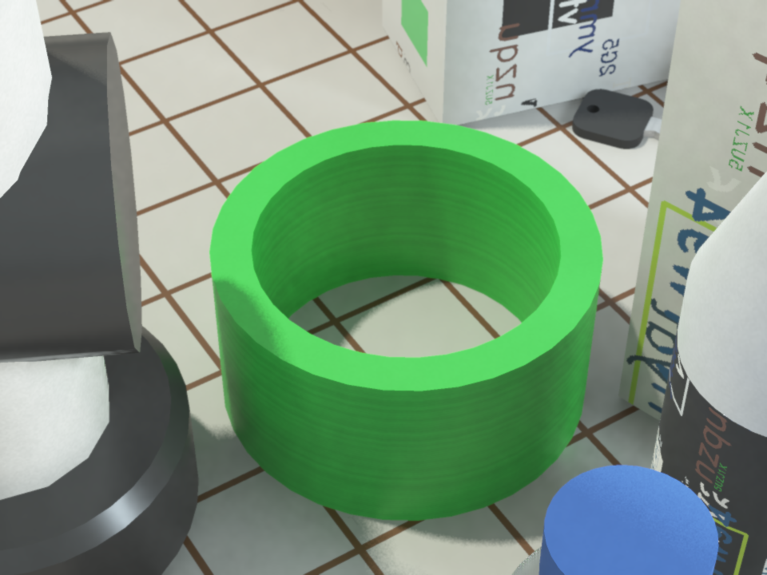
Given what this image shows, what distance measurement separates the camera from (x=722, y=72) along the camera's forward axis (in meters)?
0.341

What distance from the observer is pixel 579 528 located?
11.06 inches

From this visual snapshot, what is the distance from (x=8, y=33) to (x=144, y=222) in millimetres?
199

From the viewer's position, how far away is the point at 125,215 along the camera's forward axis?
327 millimetres

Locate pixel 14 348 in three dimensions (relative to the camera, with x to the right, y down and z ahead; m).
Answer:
(-0.072, 0.012, 0.318)

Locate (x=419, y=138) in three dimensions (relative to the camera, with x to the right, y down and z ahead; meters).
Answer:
(0.009, -0.039, 0.427)

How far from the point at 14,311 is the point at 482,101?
0.227 meters

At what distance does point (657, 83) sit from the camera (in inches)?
20.56

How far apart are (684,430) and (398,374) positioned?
2.90 inches

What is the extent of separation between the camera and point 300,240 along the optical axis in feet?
1.420

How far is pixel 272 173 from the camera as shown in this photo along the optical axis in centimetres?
41.7

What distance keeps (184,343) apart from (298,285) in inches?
1.36

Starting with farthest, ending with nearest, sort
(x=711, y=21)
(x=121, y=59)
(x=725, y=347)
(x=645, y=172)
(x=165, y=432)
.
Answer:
(x=121, y=59) → (x=645, y=172) → (x=165, y=432) → (x=711, y=21) → (x=725, y=347)

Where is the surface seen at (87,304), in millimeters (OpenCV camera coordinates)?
(-56, 3, 309)

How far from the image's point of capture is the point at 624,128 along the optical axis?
0.500m

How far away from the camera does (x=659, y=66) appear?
0.517 meters

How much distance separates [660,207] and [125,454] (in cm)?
13.5

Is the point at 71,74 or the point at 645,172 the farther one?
the point at 645,172

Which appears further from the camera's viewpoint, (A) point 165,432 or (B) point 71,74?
(A) point 165,432

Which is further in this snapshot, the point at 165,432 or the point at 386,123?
the point at 386,123

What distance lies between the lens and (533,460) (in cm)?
40.0

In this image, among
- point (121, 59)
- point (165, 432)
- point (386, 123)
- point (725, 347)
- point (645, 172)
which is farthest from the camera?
point (121, 59)

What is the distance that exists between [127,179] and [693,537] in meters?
0.142
